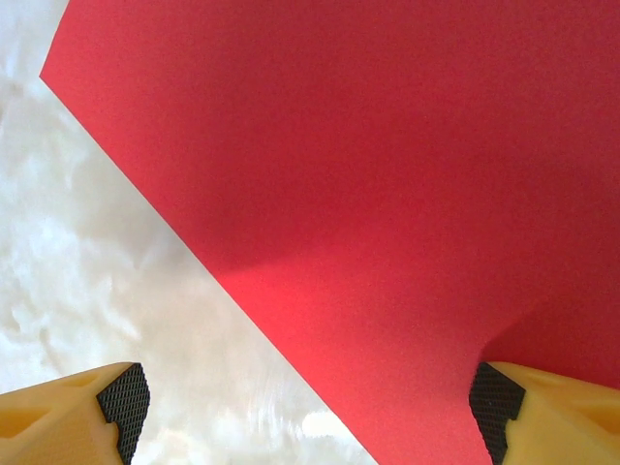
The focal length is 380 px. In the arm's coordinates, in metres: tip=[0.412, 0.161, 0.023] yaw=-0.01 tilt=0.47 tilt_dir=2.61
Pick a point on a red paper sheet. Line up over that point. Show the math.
Red paper sheet: pixel (390, 173)
Where the gripper would land: (332, 353)
Error right in the picture ≈ 0.015 m
Error up in the picture ≈ 0.049 m
Picture right, in the arm's axes = (cos(yaw), sin(yaw)) = (cos(-0.01), sin(-0.01)) = (1.000, -0.010)
Picture up, in the arm's axes = (-sin(yaw), cos(yaw)) = (0.010, 1.000)
Move = error right × picture right + error up × picture up = 0.015 × (1.000, -0.010) + 0.049 × (0.010, 1.000) = (0.015, 0.049) m
Target = tip + move = (0.412, 0.161) + (0.015, 0.049) = (0.427, 0.210) m
Distance to move = √(0.015² + 0.049²) = 0.051 m
Lined up already (within 0.02 m)? 0.051 ≥ 0.02, so no
